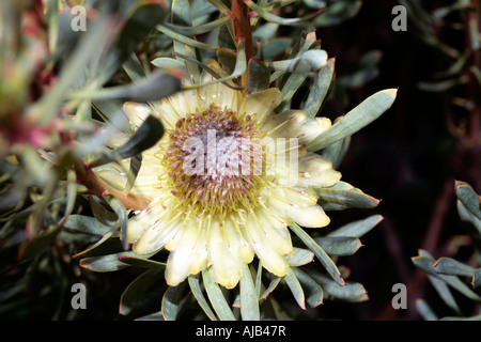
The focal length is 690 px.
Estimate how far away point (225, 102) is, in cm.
17.9
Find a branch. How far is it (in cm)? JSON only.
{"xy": [106, 188], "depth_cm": 15.5}
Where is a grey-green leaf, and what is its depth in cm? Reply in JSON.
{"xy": [356, 119], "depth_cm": 16.3}
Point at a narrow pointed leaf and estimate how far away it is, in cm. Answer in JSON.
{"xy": [136, 90], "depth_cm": 12.4}
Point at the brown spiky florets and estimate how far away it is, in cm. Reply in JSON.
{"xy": [215, 160], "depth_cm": 17.8}
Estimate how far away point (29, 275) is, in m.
0.204
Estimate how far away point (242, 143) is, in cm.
17.6
